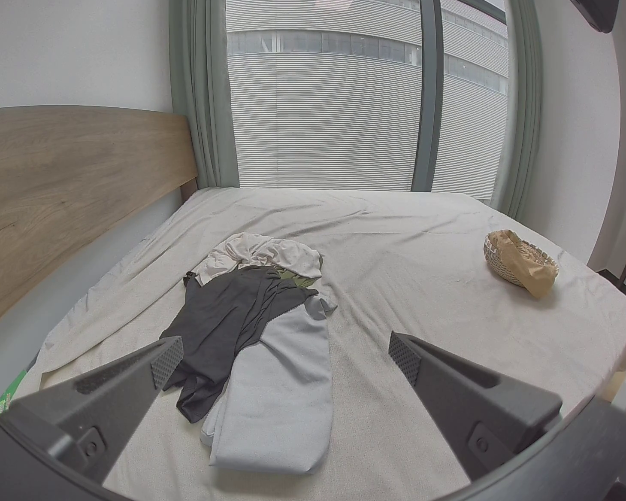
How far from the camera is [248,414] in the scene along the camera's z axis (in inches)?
9.87

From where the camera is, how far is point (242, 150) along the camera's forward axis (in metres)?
1.33

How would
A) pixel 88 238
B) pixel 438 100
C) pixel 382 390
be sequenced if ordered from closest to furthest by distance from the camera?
1. pixel 382 390
2. pixel 88 238
3. pixel 438 100

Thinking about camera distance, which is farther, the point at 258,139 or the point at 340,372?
the point at 258,139

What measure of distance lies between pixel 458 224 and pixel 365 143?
836 mm

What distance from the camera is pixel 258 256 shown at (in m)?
0.57

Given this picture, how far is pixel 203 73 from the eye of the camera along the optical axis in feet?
3.00

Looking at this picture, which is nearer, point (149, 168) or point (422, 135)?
point (149, 168)

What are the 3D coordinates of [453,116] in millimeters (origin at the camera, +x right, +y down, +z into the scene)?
(1049, -924, 1309)

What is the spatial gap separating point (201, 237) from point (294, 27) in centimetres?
143.2

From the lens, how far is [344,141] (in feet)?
4.62

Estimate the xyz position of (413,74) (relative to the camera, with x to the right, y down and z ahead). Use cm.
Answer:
(76.1, -121.2, 124.3)

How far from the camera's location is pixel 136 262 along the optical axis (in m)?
0.54

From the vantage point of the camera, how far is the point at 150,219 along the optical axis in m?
0.80

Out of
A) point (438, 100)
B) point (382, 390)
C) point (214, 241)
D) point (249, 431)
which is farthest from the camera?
point (438, 100)

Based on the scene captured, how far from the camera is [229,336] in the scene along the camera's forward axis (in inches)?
14.03

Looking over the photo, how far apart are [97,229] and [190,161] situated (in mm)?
826

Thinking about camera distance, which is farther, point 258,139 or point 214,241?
point 258,139

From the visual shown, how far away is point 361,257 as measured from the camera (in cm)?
68.4

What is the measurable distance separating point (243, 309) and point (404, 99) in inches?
66.16

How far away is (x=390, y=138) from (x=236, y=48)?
1216 mm

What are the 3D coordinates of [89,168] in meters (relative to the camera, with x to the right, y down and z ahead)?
(-0.628, -0.222, 0.408)

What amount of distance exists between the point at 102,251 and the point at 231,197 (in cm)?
70.8
